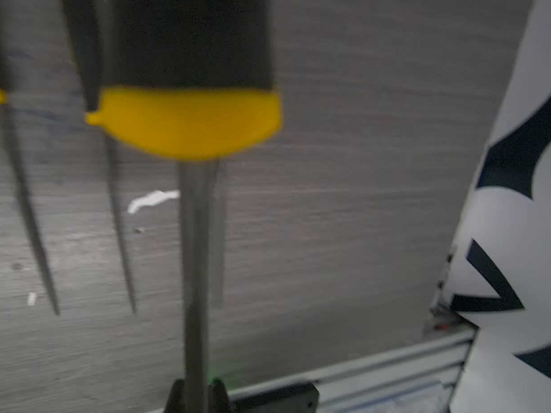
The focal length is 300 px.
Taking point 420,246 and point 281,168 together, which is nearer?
point 281,168

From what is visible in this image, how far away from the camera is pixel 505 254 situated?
379 mm

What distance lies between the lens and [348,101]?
8.62 inches

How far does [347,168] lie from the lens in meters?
0.23

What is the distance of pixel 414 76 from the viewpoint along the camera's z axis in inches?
9.50

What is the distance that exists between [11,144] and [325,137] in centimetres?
18.4

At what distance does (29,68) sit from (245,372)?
239mm

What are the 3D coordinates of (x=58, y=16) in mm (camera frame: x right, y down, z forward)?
(-99, -82, 123)

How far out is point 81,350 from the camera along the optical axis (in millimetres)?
168

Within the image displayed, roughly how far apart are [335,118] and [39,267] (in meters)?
0.20

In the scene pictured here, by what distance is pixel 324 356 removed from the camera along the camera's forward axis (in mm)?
280

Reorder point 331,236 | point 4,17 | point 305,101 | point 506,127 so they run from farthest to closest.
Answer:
point 506,127, point 331,236, point 305,101, point 4,17

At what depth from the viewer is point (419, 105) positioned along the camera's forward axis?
0.826 feet

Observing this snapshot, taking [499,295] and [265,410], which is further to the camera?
[499,295]

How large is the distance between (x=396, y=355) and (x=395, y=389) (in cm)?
4.0

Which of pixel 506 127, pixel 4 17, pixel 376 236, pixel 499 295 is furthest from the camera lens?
pixel 499 295

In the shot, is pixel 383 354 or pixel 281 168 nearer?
pixel 281 168

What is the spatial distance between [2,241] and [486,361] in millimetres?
483

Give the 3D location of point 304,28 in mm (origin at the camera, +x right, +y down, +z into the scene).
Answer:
(14, -96, 189)

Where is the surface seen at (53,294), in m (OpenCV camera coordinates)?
(-0.131, 0.048, 0.151)

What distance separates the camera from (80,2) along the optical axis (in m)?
0.12

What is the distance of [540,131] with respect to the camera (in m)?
0.34

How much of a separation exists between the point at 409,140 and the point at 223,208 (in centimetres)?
15.1
